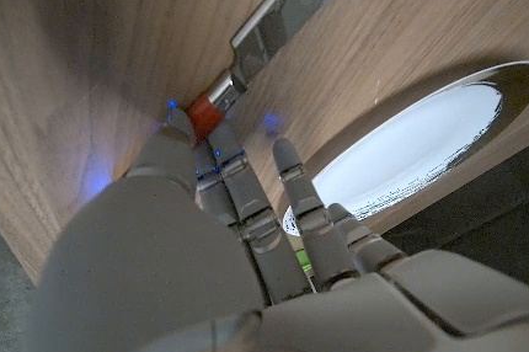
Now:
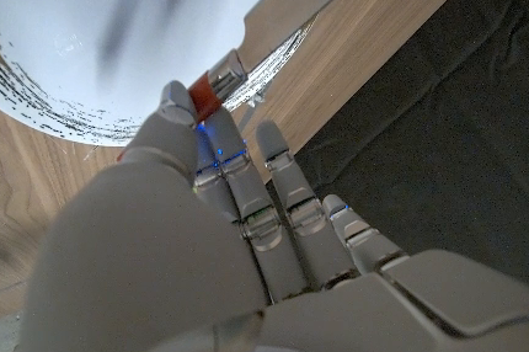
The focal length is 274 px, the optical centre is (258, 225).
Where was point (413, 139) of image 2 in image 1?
[521, 272]
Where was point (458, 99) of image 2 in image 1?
out of view
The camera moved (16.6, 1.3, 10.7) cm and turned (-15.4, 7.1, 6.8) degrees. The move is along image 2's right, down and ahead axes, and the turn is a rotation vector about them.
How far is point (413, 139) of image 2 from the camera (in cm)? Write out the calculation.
Same point in image 1: (521, 272)
Lens distortion: small, but non-square pixels can throw off triangulation
Depth by eye ≈ 47.4 cm
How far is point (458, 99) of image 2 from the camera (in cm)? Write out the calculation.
Same point in image 1: out of view, so can't triangulate
Depth by eye ≈ 40.7 cm
